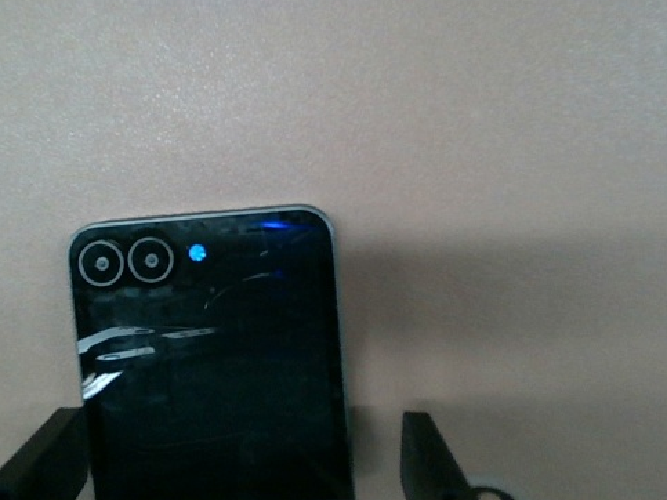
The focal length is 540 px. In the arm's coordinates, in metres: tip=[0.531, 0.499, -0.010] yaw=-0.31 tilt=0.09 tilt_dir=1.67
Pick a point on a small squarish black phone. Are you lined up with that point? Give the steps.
Small squarish black phone: pixel (209, 359)
Spot straight below the gripper: (250, 424)
Gap right in the picture ~ -0.008 m
Gap up in the picture ~ 0.026 m
Picture right, in the arm's axes = (cos(yaw), sin(yaw)) = (cos(-0.31), sin(-0.31)) = (0.952, -0.305)
Picture up, in the arm's axes = (-sin(yaw), cos(yaw)) = (0.305, 0.952)
Move = gap right * picture right + gap up * picture up = -0.008 * (0.952, -0.305) + 0.026 * (0.305, 0.952) = (0.000, 0.027) m
New position = tip + move = (0.531, 0.499) + (0.000, 0.027) = (0.531, 0.526) m
Distance to move = sqrt(0.000**2 + 0.027**2) = 0.027 m
Lined up (within 0.02 m)? 0.027 >= 0.02, so no
